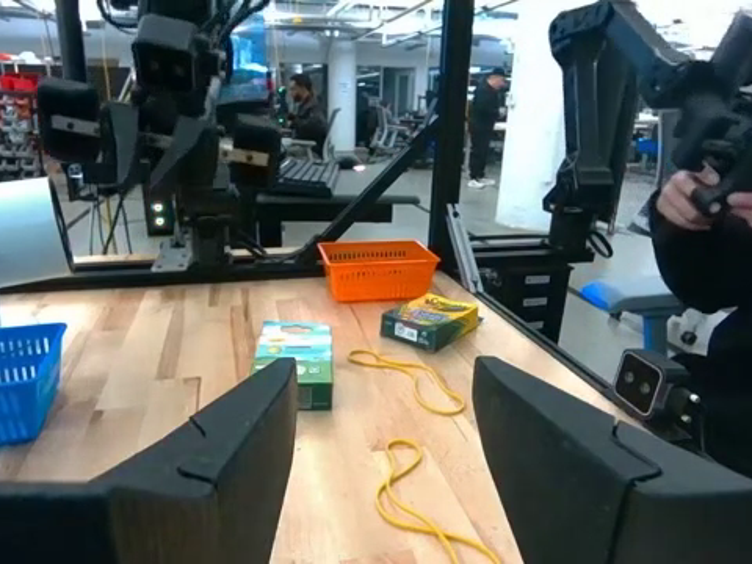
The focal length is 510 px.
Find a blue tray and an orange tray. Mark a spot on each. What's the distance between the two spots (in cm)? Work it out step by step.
Blue tray: at (2, 361), depth ≈ 45.2 cm
Orange tray: at (378, 271), depth ≈ 68.0 cm
Difference across the image ≈ 36.4 cm
Depth difference = 68.0 - 45.2 = 22.8 cm
Total distance = sqrt(difference across the image^2 + depth difference^2) = sqrt(36.4^2 + 22.8^2) = 43.0 cm
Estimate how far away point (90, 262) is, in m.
0.785
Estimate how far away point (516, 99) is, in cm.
337.1
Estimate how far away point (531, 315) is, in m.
0.891
